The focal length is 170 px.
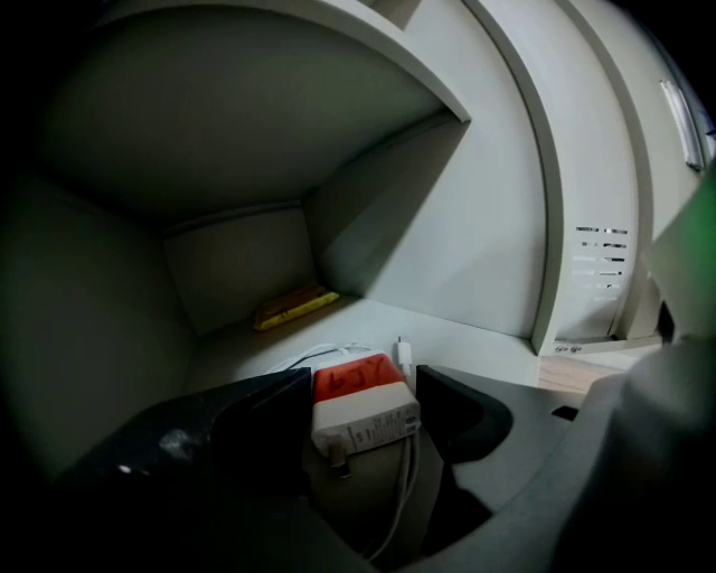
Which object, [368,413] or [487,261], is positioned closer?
[368,413]

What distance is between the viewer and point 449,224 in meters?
0.145

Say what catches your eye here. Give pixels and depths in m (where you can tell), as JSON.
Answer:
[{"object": "block", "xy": [367, 420], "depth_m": 0.060}, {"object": "white cable", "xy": [403, 481]}]

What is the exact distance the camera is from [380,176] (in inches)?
7.08

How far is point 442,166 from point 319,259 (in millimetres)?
298

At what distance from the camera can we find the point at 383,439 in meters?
0.062

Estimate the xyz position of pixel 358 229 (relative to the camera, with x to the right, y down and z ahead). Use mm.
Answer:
(-3, -83, 243)

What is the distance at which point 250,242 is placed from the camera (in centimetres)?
29.5

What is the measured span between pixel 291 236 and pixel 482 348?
38.0 centimetres

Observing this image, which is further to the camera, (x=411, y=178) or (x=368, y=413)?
(x=411, y=178)

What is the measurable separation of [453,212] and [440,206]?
1.4 cm

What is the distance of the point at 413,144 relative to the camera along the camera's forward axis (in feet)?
0.447

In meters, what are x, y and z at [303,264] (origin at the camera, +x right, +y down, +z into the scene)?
(-0.132, -0.050, 0.378)

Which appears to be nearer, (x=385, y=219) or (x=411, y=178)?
(x=411, y=178)

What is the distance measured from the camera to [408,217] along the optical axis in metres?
0.175

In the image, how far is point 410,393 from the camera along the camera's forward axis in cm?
7.2

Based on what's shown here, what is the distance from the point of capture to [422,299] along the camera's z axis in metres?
0.200

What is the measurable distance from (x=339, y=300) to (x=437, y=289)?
174 mm
